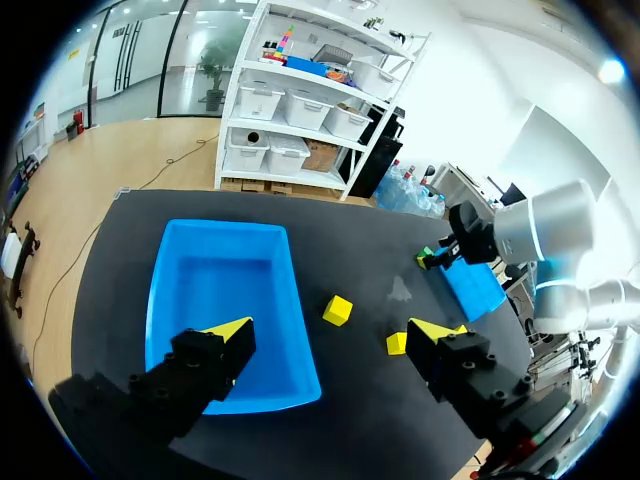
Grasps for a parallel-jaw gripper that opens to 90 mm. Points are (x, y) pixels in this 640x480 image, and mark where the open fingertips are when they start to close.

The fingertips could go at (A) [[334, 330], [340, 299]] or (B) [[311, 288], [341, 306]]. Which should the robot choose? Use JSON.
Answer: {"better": "A", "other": "finger_hits_object"}

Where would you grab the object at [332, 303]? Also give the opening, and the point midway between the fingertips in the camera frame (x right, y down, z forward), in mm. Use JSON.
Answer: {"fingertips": [[319, 305], [350, 320]], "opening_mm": 54, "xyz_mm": [8, 104, 307]}

